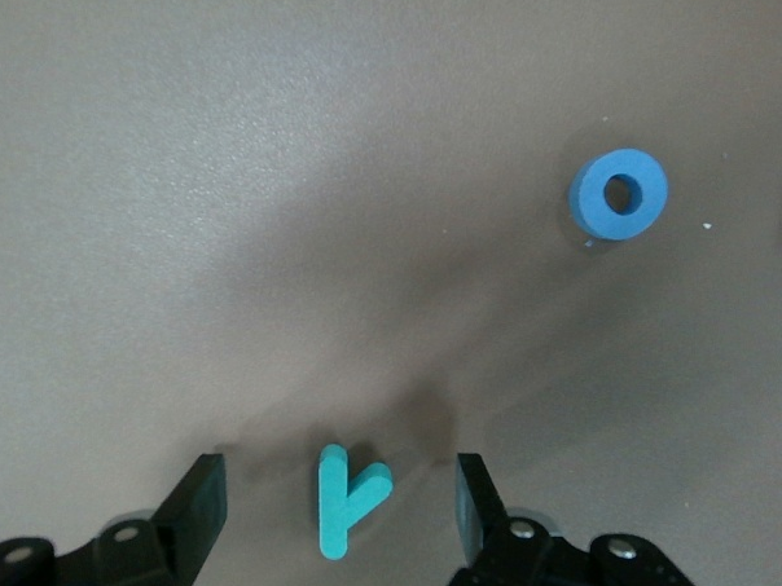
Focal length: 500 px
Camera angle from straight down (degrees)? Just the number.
11

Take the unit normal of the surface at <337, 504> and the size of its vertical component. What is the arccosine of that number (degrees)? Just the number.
3

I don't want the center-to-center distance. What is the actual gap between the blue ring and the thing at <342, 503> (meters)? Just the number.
0.09

